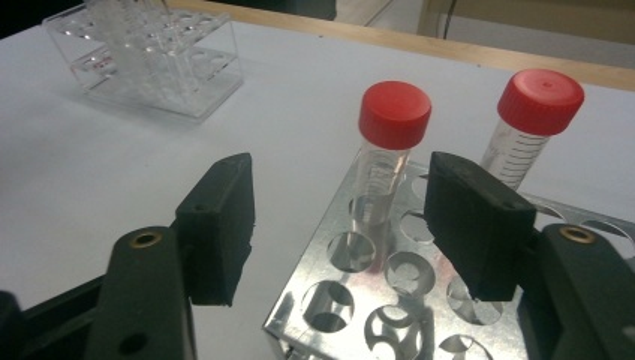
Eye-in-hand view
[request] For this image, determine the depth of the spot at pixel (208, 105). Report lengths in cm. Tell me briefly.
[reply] Depth: 31.7 cm.
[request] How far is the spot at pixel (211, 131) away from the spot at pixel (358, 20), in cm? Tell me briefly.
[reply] Around 223.5 cm, point to point.
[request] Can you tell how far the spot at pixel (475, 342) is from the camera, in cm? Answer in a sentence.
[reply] Its depth is about 10.6 cm.
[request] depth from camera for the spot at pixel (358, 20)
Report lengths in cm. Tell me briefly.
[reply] Maybe 223.5 cm.
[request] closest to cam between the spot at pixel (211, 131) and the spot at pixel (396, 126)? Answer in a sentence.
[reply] The spot at pixel (396, 126) is in front.
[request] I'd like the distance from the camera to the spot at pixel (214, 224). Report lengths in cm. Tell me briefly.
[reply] Close to 7.0 cm.
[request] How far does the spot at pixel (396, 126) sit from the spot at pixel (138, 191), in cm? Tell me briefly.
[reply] Approximately 22.8 cm.
